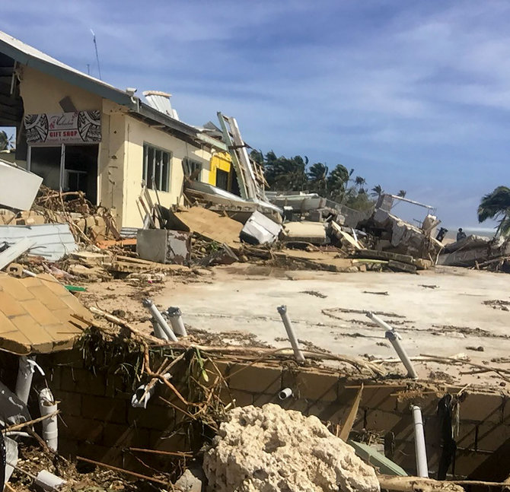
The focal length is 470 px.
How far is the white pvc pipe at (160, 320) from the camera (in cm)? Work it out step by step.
Opposite edges: (145, 298), (175, 342)
Real size ≈ 41.9 cm
Size in pixels = √((175 − 145)² + (342 − 298)²) = 53 px
Distance from the camera = focal length × real size ÷ size in pixels = 470 × 41.9 ÷ 53 = 371.6 cm
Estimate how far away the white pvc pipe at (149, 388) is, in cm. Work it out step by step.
Opposite edges: (168, 371), (137, 407)
Real size ≈ 36.4 cm
Size in pixels = √((168 − 137)² + (407 − 371)²) = 48 px
Distance from the camera = focal length × real size ÷ size in pixels = 470 × 36.4 ÷ 48 = 356.4 cm
